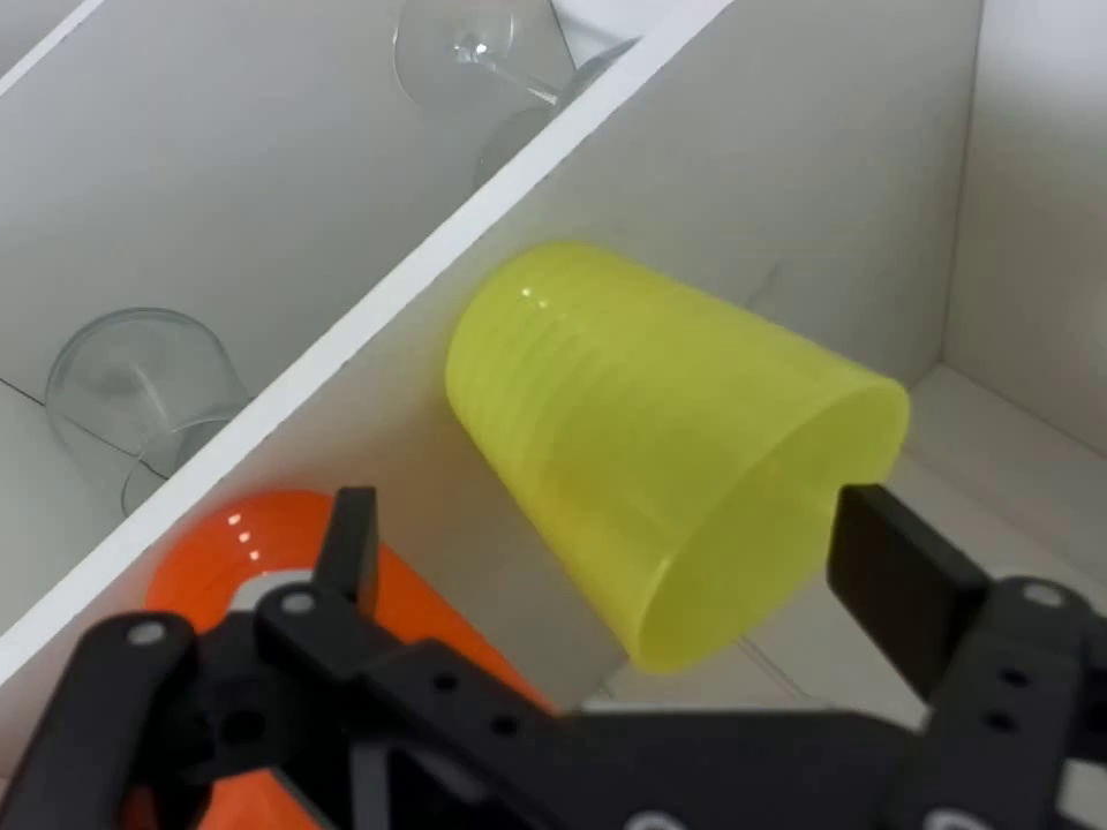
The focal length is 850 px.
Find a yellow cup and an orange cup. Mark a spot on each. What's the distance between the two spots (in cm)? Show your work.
Yellow cup: pixel (616, 393), depth ≈ 17.9 cm
Orange cup: pixel (225, 543), depth ≈ 19.5 cm
Difference across the image ≈ 9.3 cm
Depth difference = 19.5 − 17.9 = 1.6 cm
Straight-line distance = √(difference across the image² + depth difference²) = √(9.3² + 1.6²) = 9.4 cm
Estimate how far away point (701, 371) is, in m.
0.174
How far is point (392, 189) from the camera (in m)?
0.487
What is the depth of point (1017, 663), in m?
0.093
